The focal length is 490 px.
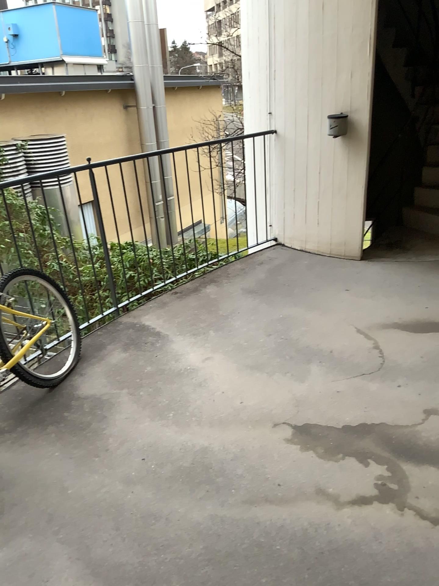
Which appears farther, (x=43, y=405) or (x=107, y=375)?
(x=107, y=375)

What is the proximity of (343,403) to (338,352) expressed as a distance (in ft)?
1.57

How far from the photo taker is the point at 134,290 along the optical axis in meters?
3.52

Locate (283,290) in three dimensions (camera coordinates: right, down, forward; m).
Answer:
(0.48, 0.03, 3.58)

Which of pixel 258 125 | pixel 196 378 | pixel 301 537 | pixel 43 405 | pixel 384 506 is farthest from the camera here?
pixel 258 125

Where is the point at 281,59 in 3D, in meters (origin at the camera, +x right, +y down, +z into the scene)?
(0.51, -1.84, 3.95)

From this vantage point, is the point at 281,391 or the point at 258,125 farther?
the point at 258,125

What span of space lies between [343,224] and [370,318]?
47.5 inches

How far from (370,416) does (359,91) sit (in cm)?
256

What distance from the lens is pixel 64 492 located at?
1.85 m

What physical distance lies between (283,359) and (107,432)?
103cm

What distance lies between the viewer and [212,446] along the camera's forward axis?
2059 millimetres

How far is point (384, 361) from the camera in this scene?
262cm

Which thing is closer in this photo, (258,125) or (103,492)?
(103,492)

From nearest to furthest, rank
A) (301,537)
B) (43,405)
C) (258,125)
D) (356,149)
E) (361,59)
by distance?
(301,537), (43,405), (361,59), (356,149), (258,125)

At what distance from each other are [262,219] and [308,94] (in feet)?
4.30

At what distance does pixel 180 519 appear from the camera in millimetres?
1710

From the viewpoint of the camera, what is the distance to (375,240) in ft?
15.2

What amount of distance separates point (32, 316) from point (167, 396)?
0.91 m

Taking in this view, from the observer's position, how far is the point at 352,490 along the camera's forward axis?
1806 millimetres

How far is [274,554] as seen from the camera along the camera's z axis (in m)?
1.57

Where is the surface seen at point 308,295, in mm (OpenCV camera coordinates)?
(643, 62, 3480)

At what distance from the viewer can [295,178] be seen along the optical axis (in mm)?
4195
